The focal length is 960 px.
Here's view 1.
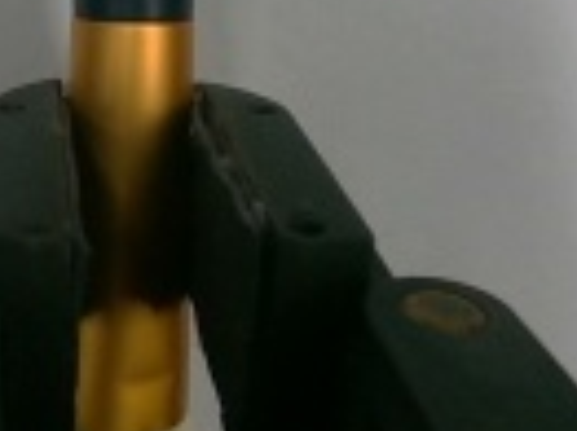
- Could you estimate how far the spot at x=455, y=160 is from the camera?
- About 14.9 centimeters.
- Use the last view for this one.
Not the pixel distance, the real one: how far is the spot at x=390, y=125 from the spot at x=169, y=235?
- About 6.0 centimeters.
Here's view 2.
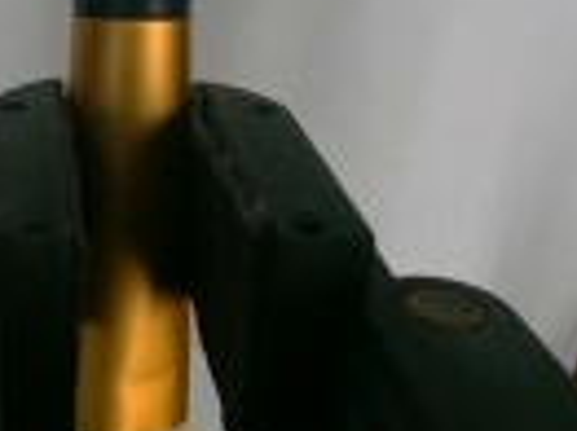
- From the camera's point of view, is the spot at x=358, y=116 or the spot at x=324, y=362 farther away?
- The spot at x=358, y=116.
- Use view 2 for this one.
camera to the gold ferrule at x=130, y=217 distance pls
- About 8.9 centimeters.
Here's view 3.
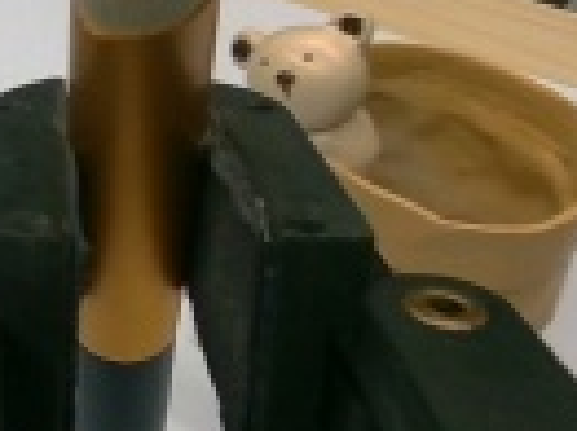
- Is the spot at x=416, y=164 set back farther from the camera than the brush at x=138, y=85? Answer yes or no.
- Yes.
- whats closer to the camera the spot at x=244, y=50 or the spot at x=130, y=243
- The spot at x=130, y=243.
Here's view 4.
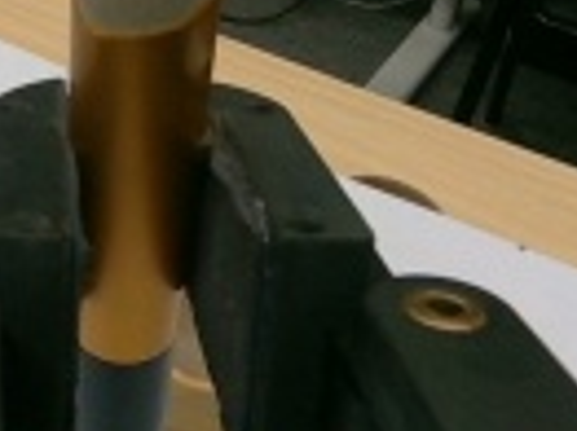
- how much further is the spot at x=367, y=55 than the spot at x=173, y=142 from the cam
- About 164.5 centimeters.
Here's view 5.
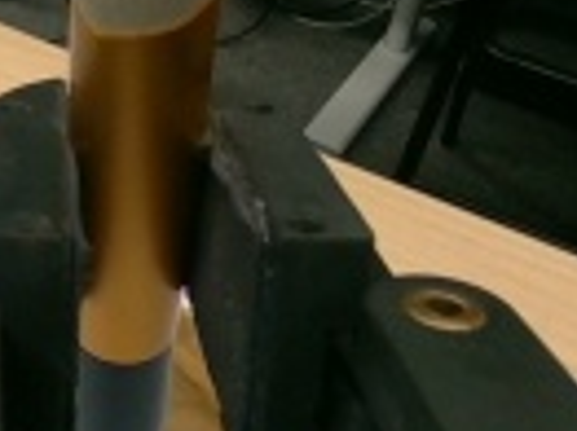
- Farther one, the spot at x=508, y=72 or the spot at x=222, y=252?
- The spot at x=508, y=72.
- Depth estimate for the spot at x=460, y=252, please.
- About 45.3 centimeters.
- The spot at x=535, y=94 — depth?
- About 108.7 centimeters.
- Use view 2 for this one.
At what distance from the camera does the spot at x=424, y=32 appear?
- About 20.5 centimeters.
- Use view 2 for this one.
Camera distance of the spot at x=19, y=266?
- About 6.9 centimeters.
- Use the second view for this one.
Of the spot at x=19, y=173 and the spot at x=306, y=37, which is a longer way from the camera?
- The spot at x=306, y=37.
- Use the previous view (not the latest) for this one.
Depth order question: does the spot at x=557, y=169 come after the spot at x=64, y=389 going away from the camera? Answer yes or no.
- Yes.
